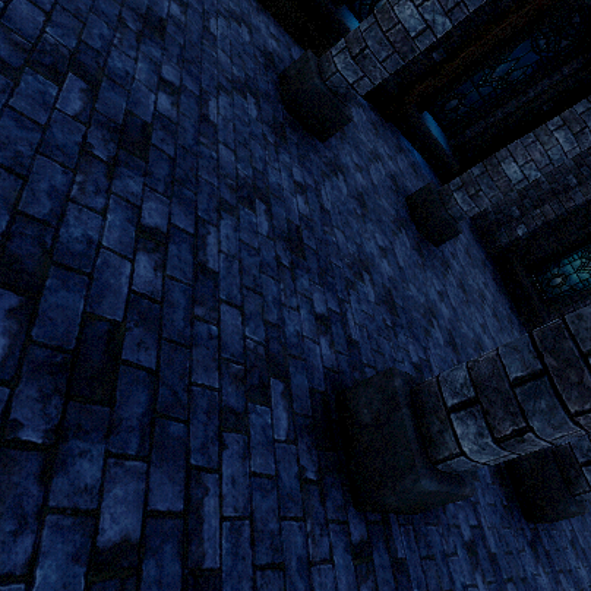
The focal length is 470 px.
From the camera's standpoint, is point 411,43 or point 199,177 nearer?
point 199,177

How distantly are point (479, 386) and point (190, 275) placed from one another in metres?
1.77

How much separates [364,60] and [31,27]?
10.6 feet

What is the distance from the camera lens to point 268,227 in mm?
3636

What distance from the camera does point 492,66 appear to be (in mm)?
9292

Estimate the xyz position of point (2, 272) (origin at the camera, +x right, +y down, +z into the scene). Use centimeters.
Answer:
(-112, -11, 193)

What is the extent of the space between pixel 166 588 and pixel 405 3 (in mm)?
4979

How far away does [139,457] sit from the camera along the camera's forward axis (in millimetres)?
2047

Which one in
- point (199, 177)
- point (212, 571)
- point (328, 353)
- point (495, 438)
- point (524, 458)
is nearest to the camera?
point (212, 571)

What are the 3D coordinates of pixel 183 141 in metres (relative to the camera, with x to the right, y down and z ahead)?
(-0.78, -1.10, 3.27)

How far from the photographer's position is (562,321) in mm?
2494

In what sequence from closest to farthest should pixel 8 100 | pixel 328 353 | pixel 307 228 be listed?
pixel 8 100, pixel 328 353, pixel 307 228

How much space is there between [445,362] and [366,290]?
151 cm

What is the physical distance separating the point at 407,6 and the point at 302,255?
2.85 m

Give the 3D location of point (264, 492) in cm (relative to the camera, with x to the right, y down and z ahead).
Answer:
(-14, 94, 246)

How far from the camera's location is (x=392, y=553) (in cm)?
303

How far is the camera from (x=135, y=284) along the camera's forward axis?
7.88ft

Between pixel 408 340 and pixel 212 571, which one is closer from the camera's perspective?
pixel 212 571

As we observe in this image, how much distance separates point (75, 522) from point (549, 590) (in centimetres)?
469

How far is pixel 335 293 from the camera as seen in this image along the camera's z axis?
4.01 meters

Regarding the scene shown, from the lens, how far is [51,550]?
1.69m

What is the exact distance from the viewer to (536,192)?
11.1m

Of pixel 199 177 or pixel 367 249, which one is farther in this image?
pixel 367 249
